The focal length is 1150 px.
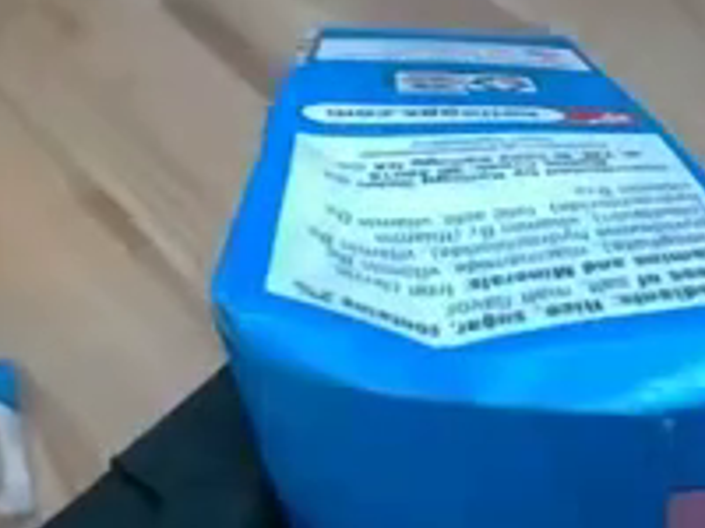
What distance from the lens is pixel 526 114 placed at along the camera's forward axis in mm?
104

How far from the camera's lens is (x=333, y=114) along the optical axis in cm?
10.5

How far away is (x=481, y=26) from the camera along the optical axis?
43.7cm

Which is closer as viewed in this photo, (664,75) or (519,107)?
(519,107)

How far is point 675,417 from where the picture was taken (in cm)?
7.0

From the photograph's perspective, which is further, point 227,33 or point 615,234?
point 227,33

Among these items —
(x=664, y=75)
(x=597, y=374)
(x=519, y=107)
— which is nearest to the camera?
(x=597, y=374)

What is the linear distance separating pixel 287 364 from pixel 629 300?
24 millimetres

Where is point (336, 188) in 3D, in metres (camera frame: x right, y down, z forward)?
(-0.001, -0.006, 0.092)

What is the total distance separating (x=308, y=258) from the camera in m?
0.08

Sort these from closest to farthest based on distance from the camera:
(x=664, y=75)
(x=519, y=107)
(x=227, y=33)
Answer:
(x=519, y=107) → (x=664, y=75) → (x=227, y=33)

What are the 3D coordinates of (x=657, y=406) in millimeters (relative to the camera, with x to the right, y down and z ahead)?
(19, 9, 70)

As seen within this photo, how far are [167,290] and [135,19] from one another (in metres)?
0.14

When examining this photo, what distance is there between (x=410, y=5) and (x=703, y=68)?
12.9 centimetres

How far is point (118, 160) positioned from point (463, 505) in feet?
1.65

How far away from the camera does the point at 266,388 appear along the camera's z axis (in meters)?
0.07

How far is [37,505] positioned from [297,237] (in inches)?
20.38

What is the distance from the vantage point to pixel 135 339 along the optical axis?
1.762 feet

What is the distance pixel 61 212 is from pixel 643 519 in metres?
0.53

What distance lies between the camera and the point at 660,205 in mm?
89

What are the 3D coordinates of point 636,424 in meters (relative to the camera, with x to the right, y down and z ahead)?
(0.017, 0.010, 0.070)

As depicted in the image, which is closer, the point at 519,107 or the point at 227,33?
the point at 519,107

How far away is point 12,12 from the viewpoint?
24.53 inches
